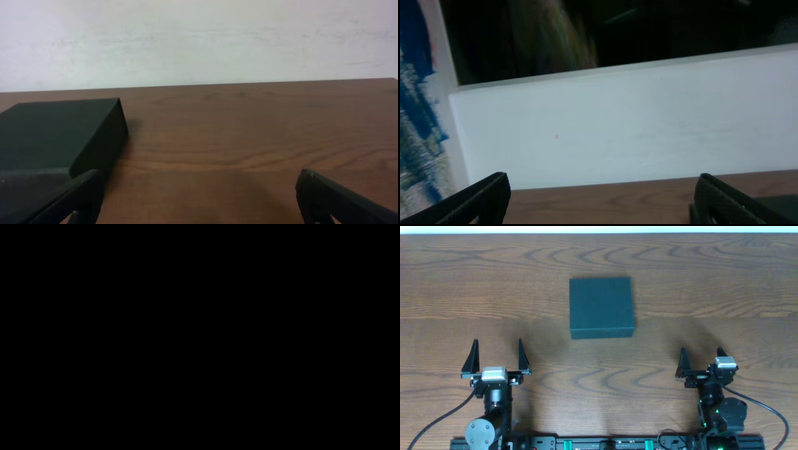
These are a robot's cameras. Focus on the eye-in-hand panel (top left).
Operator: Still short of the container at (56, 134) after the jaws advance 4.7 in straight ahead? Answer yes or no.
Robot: yes
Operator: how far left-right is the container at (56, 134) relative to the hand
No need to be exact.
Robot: left 21 cm
